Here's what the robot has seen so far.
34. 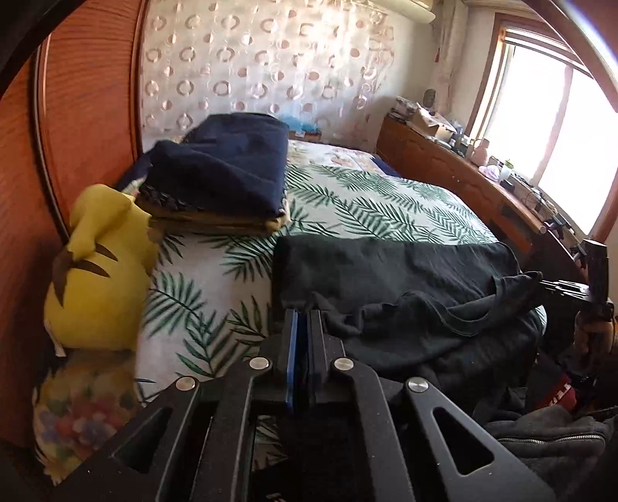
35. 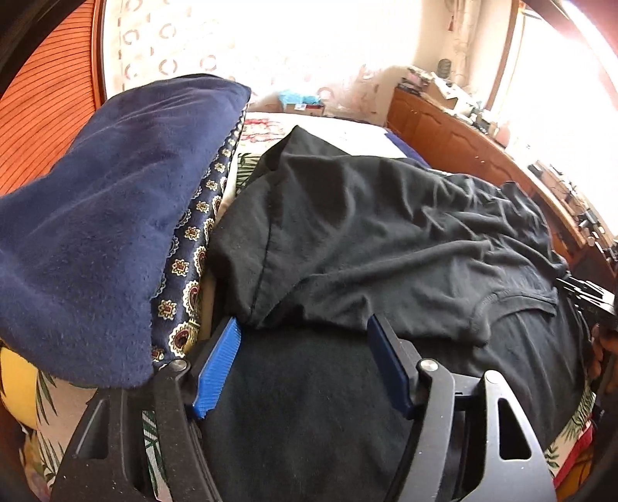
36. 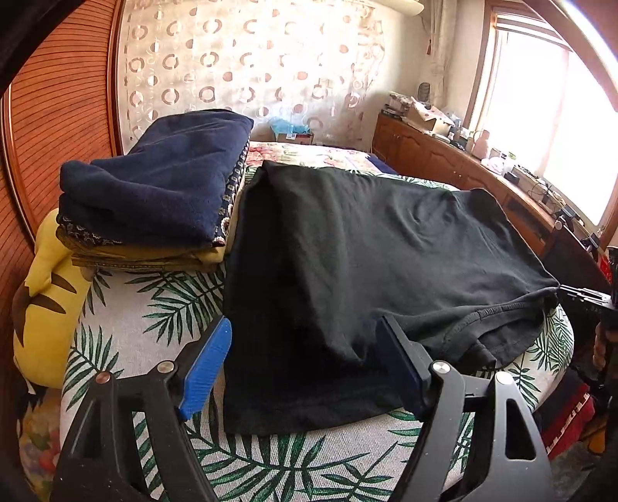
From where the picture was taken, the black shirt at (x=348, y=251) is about 21 cm away.
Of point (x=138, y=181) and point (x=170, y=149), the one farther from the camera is point (x=170, y=149).
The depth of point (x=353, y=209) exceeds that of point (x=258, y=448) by 17 cm.
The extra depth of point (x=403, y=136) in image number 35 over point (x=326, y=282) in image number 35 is 146 cm.
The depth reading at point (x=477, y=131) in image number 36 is 117 cm.
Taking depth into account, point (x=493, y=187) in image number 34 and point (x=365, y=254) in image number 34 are 137 cm apart.
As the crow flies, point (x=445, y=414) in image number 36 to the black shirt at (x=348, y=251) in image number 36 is 18 cm.
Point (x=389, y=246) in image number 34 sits 28 cm from the camera.
